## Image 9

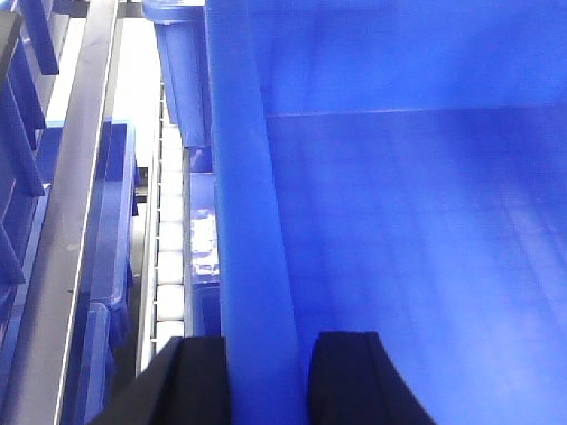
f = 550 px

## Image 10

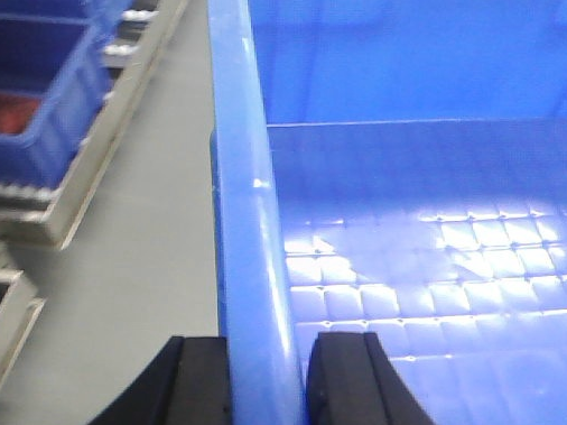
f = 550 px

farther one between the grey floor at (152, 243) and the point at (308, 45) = The grey floor at (152, 243).
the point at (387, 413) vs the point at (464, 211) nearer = The point at (387, 413).
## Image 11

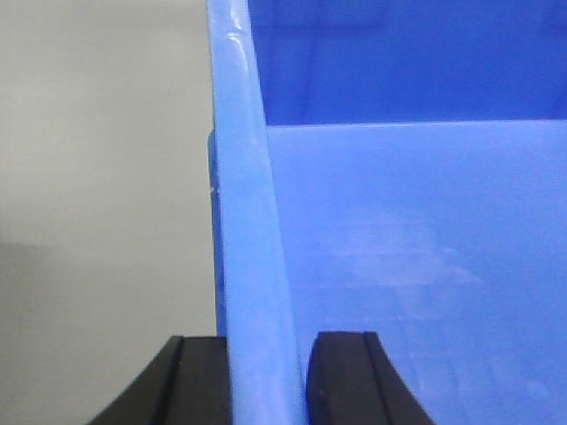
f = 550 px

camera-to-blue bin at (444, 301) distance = 30.7 cm.
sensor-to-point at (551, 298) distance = 31.0 cm.
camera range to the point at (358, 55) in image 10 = 34.1 cm.
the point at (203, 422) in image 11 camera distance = 8.9 cm.
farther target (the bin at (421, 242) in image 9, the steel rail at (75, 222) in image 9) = The steel rail.
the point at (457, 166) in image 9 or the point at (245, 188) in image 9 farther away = The point at (457, 166) in image 9.
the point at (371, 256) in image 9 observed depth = 32.1 cm.
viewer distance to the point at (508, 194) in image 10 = 37.0 cm.
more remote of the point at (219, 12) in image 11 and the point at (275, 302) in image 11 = The point at (219, 12) in image 11.
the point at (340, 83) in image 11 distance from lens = 35.0 cm.
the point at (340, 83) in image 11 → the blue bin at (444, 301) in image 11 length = 14.6 cm.
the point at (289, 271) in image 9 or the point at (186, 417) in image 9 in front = The point at (186, 417) in image 9.
